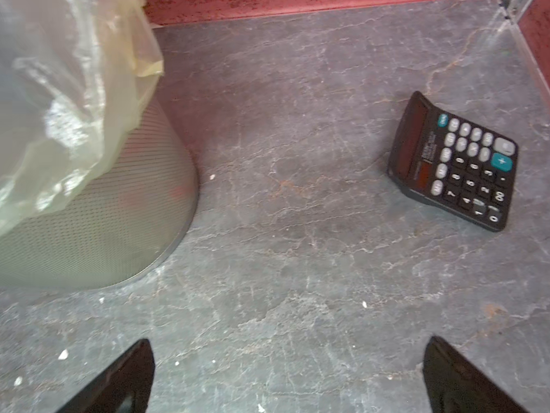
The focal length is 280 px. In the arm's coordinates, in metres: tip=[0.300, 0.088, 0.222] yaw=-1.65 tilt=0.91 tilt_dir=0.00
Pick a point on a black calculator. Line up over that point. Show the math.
Black calculator: pixel (453, 162)
Where the gripper would land: (304, 345)
Offset right in the image ≈ 0.176 m
Offset up in the image ≈ 0.179 m
Image right, in the arm's axes = (cos(yaw), sin(yaw)) = (cos(-1.65), sin(-1.65)) = (-0.079, -0.997)
Image up, in the arm's axes = (-sin(yaw), cos(yaw)) = (0.997, -0.079)
Move = offset right · image right + offset up · image up = 0.176 · (-0.079, -0.997) + 0.179 · (0.997, -0.079) = (0.165, -0.190) m
New position = tip + move = (0.300, 0.088) + (0.165, -0.190) = (0.465, -0.102) m
Distance to move = √(0.165² + (-0.190)²) = 0.252 m
Lined up already (within 0.02 m)? 0.252 ≥ 0.02, so no
